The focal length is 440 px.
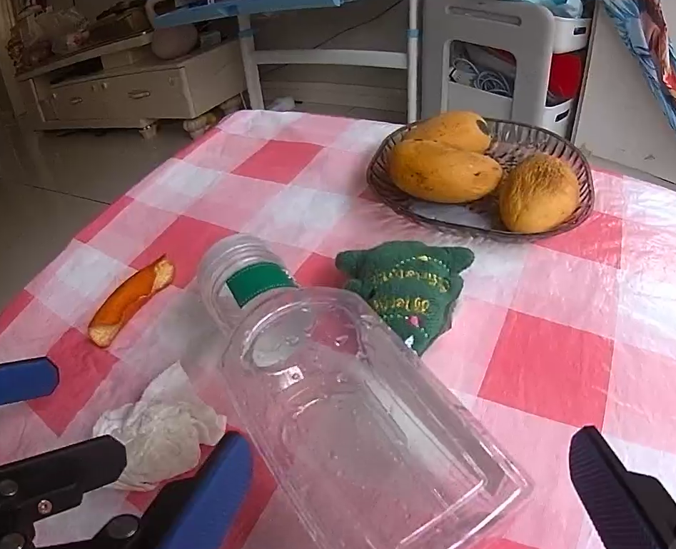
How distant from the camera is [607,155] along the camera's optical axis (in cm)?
92.9

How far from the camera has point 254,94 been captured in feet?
4.628

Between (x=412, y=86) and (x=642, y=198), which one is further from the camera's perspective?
(x=412, y=86)

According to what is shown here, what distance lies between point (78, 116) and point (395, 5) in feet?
4.930

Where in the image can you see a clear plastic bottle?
(361, 410)

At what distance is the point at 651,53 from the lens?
672 mm

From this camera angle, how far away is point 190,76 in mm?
1283

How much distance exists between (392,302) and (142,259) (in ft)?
0.565

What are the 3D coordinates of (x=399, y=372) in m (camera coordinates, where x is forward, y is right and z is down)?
(0.120, 0.017, 0.027)

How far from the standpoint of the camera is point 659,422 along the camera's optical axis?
5.54 inches

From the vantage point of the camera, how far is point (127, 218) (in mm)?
301

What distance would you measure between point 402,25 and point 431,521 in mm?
1349

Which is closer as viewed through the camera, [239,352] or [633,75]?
[239,352]

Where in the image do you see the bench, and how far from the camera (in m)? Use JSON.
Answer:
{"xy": [662, 338], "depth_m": 0.172}

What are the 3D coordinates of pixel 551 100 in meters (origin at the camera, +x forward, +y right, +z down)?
(0.879, 0.475, -0.420)

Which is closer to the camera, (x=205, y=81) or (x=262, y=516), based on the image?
(x=262, y=516)

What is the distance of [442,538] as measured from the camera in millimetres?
85

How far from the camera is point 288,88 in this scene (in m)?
1.542

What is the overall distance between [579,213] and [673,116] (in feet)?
2.754
